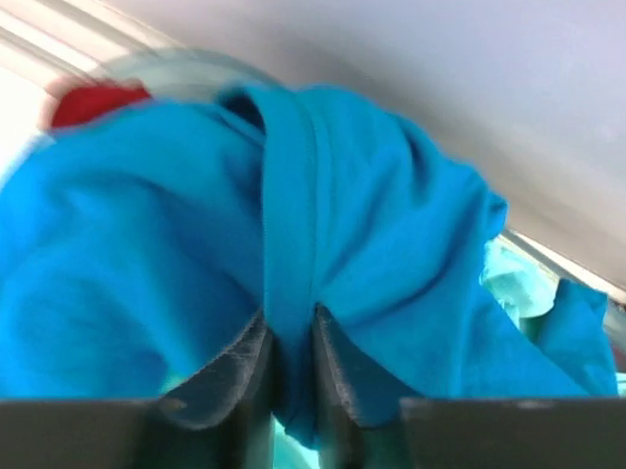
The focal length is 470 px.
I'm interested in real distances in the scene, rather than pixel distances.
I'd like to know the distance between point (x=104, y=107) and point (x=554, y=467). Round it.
Roughly 18 cm.
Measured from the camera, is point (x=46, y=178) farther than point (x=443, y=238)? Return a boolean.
false
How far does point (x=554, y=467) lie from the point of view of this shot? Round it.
Looks like 3 cm.
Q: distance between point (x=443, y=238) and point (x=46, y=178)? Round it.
Looks like 14 cm.
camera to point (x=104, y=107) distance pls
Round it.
That's 17 cm.
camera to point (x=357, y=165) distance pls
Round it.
It's roughly 16 cm from the lens.
